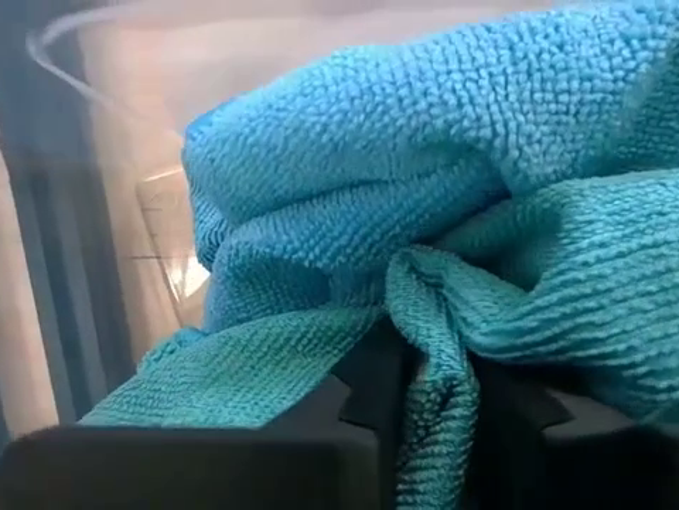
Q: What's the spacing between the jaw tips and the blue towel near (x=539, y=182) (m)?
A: 0.047 metres, roughly.
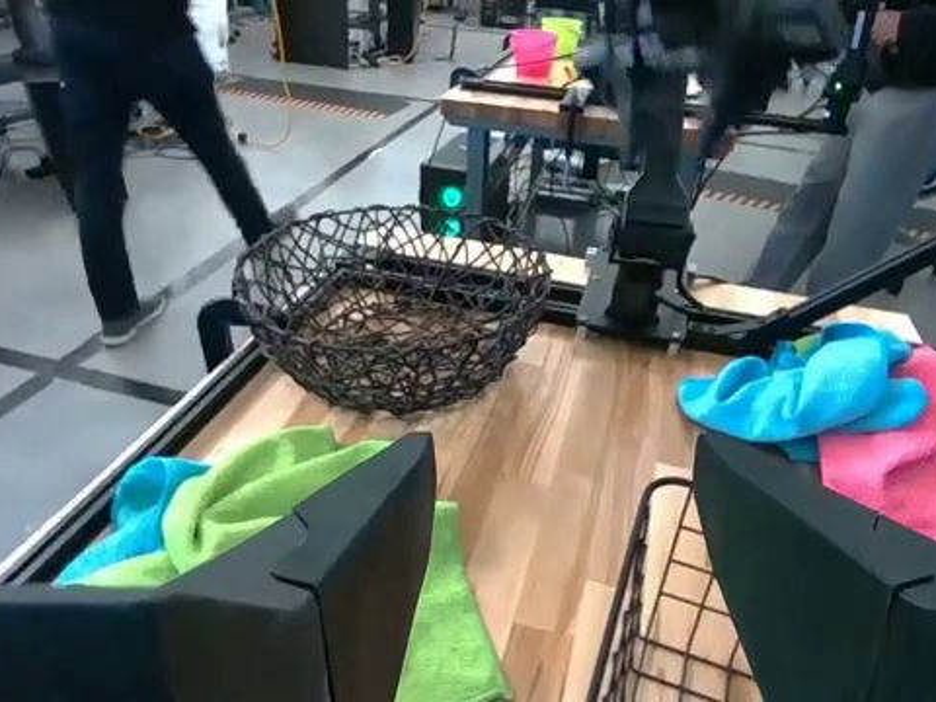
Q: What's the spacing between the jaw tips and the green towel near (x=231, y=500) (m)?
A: 0.381 metres, roughly.
